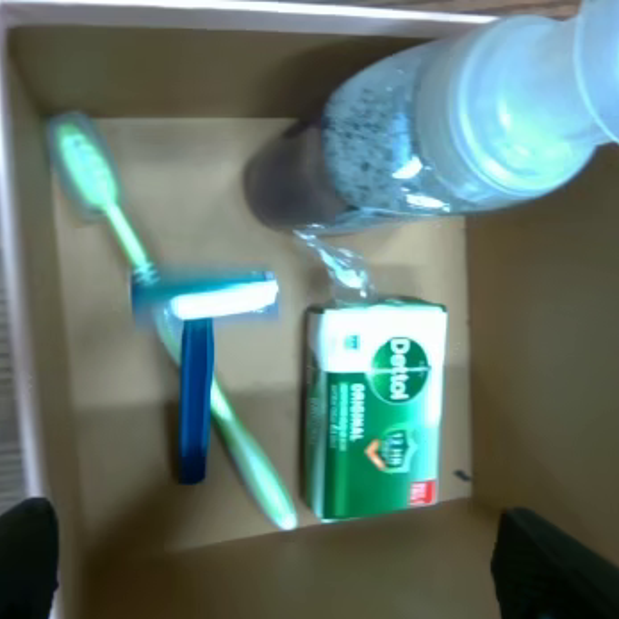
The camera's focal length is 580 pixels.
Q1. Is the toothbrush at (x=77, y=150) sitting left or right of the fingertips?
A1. left

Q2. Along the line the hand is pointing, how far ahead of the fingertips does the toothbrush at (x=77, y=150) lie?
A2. approximately 15.0 cm

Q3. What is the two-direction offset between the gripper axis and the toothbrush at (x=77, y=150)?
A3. 7.5 cm to the left and 3.5 cm up

